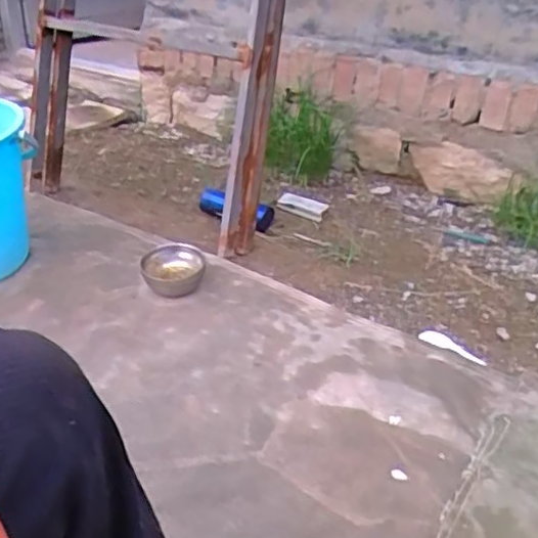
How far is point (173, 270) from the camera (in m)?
1.34
